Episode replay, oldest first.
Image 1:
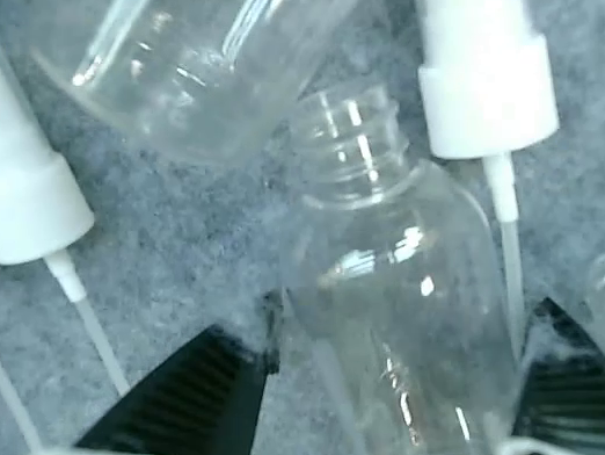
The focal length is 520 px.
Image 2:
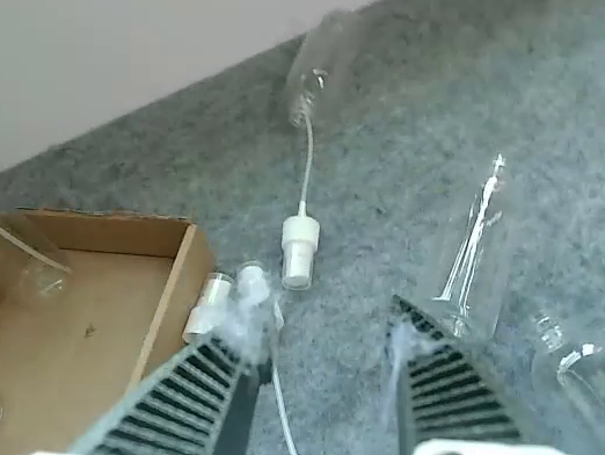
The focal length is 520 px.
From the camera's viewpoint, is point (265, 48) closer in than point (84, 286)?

No

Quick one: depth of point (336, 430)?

261 mm

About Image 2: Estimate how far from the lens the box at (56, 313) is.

338 mm

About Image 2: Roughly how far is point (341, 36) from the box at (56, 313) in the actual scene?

314 mm

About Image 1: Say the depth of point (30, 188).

106 mm

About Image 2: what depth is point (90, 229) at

340 mm

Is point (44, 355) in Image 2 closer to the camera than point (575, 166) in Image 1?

No

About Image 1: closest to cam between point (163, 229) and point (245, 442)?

Point (245, 442)

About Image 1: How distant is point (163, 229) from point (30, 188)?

31 mm

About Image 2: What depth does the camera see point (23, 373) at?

318 mm

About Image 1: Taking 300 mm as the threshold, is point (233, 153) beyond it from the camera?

No

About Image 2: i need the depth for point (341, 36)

452 mm

